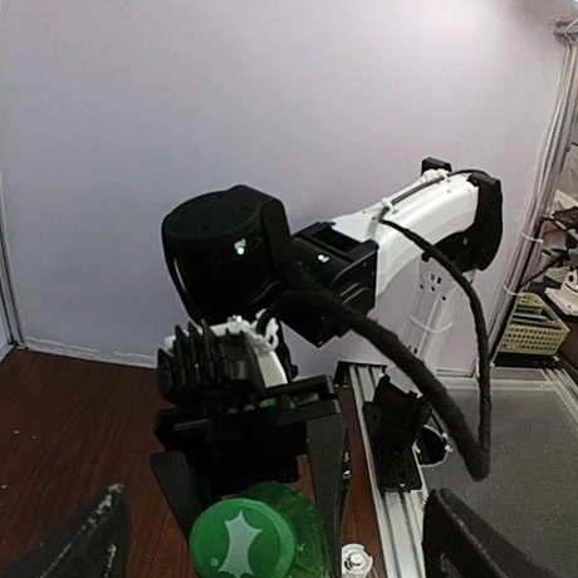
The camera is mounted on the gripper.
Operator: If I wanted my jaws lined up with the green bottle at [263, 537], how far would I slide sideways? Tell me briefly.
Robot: Looks like 0.4 centimeters to the left.
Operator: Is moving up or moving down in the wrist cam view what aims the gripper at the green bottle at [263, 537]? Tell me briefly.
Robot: Go down.
